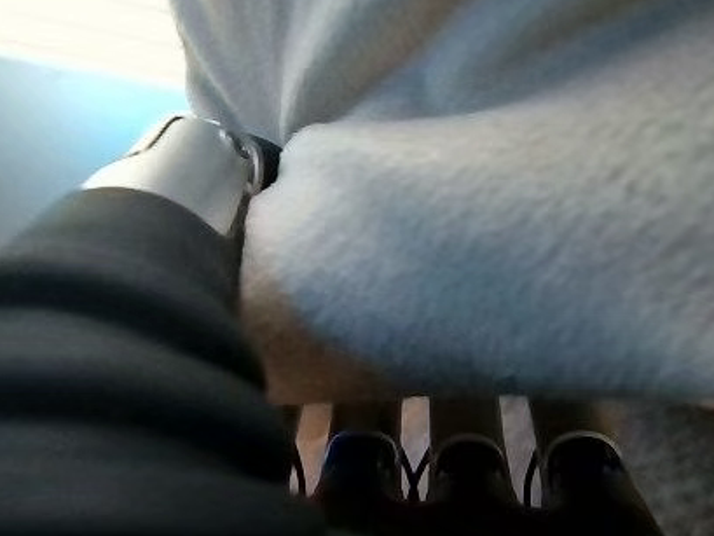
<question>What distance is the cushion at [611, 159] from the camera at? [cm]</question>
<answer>That's 5.8 centimetres.</answer>
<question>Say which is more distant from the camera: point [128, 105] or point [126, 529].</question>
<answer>Point [128, 105] is further away.</answer>
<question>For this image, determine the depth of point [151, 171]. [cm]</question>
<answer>Roughly 7.9 centimetres from the viewpoint.</answer>
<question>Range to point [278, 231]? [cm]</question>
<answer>Its depth is about 7.9 centimetres.</answer>
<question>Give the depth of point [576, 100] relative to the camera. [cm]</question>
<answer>It's 6.3 centimetres away.</answer>
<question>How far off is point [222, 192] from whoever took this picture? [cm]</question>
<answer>Depth: 8.5 centimetres.</answer>
